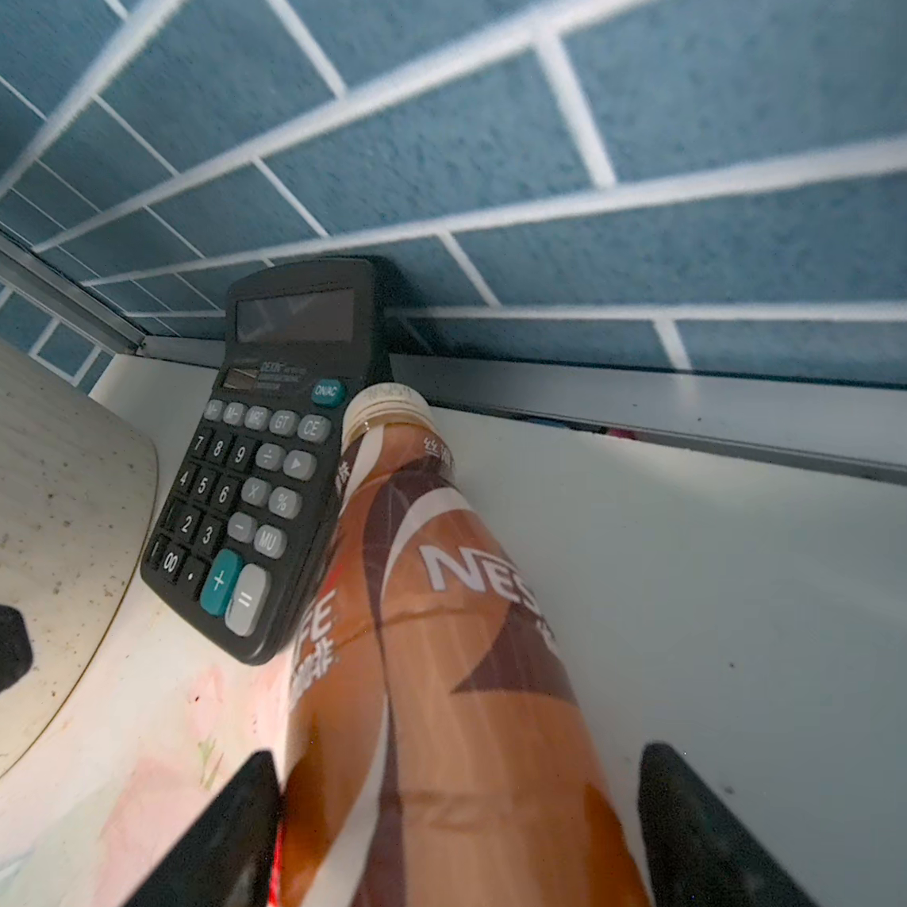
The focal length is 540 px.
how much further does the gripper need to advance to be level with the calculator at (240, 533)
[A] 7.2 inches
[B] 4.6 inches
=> B
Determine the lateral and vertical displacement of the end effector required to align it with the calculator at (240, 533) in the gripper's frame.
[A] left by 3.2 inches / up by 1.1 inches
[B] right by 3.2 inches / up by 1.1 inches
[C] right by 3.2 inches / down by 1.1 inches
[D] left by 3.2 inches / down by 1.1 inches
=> D
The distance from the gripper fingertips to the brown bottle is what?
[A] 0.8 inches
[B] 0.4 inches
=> A
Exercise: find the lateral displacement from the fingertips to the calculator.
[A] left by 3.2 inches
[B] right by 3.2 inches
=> A
